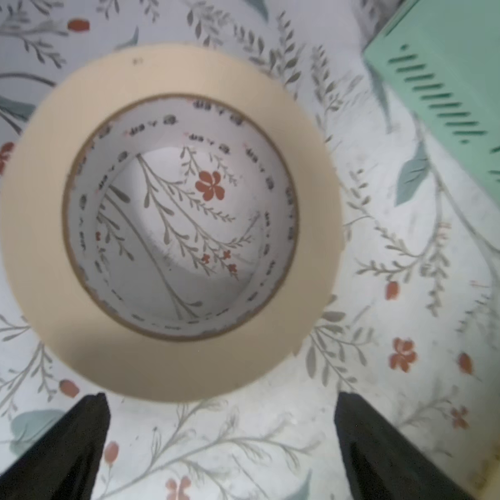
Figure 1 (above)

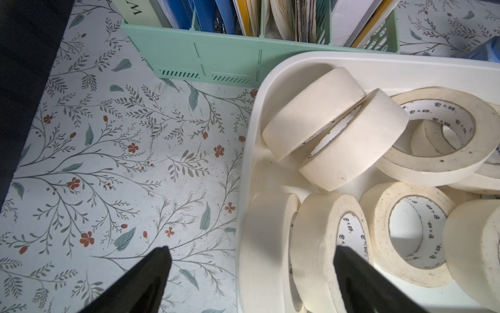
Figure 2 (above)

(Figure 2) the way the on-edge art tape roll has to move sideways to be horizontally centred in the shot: left.
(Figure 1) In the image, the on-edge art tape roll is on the left.
